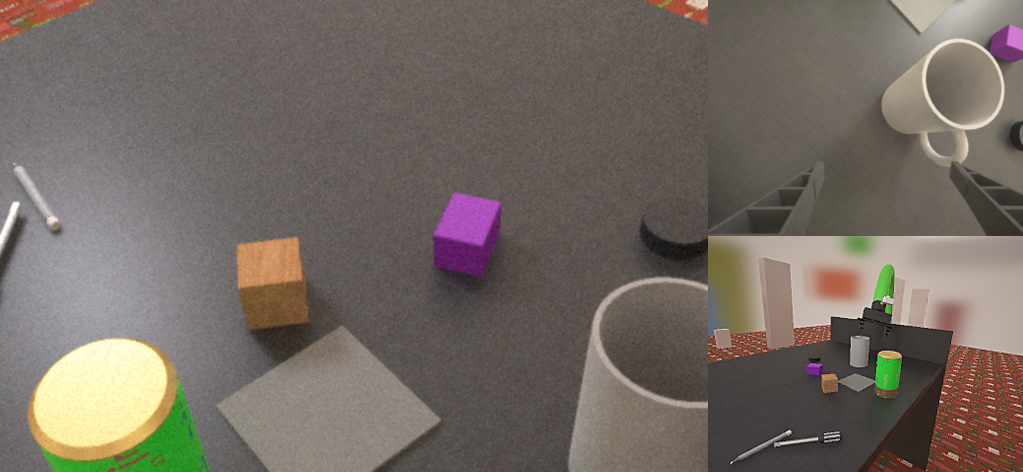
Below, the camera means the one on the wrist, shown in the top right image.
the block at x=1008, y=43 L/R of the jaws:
right
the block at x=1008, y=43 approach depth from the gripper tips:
16.5 centimetres
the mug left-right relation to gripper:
right
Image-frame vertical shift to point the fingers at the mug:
up
